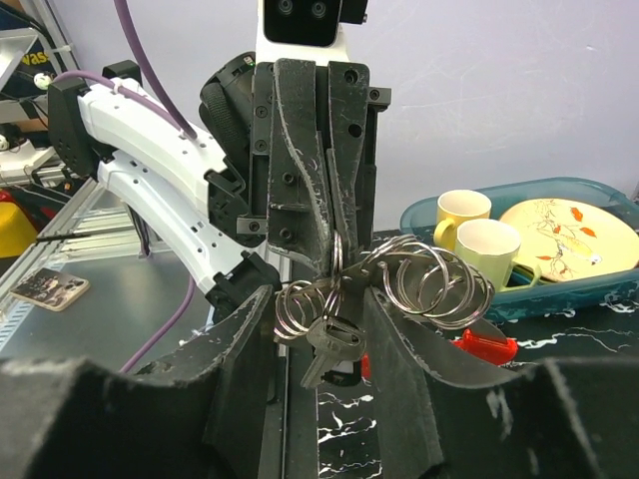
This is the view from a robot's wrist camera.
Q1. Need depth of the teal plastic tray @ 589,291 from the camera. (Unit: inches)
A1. 20.5

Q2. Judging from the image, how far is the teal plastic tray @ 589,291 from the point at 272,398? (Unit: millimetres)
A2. 443

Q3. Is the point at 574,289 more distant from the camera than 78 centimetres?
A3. Nope.

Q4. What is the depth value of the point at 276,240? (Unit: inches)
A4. 8.2

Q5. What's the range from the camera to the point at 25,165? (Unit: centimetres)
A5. 113.3

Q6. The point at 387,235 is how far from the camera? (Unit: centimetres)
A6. 75.0

